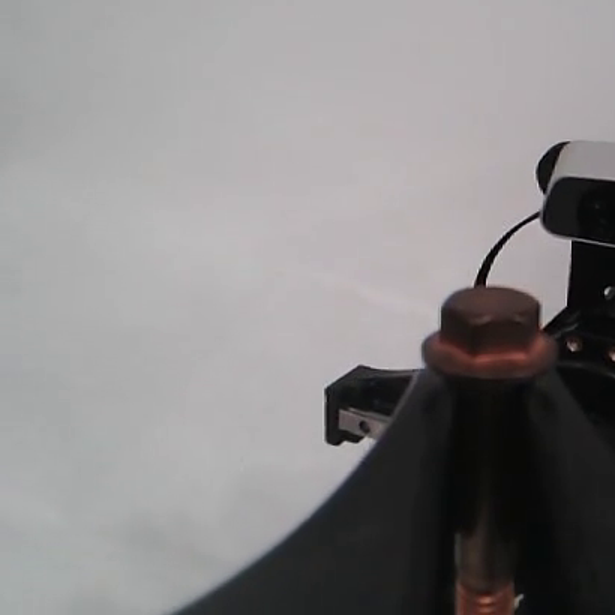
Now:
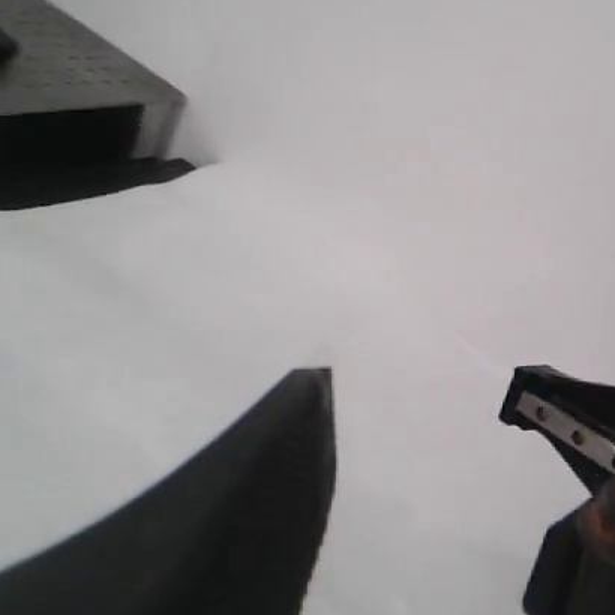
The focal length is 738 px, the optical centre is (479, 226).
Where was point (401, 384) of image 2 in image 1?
[239, 342]
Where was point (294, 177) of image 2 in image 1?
[50, 161]
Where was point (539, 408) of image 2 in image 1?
moved
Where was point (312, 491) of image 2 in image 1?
on the gripper
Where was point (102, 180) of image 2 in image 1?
out of view
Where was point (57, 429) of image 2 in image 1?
out of view
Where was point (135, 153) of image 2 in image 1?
out of view
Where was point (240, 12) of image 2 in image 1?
out of view
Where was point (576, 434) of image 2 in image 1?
moved
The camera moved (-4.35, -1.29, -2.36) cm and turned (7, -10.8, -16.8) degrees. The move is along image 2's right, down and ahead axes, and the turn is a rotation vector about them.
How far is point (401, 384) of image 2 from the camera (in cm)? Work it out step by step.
In image 1: (239, 342)
Lens distortion: small
With the camera's turn undone = (239, 342) rotated by (-7, 10.8, 16.8) degrees = (345, 375)
Shift in x = 345 - 401 = -56 px
Pixels from centre = 345 - 479 = -134 px
Depth = (focal length * move right - pixels from centre * move ahead) / shift = (738 * (-4.35) - (-134) * (-2.36)) / (-56) = (-3210.3 - 316.24) / (-56) = -3526.54 / (-56) = 63.0 cm
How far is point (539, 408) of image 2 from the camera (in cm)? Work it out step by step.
In image 1: it moved, so can't triangulate
Estimated depth: about 26.8 cm
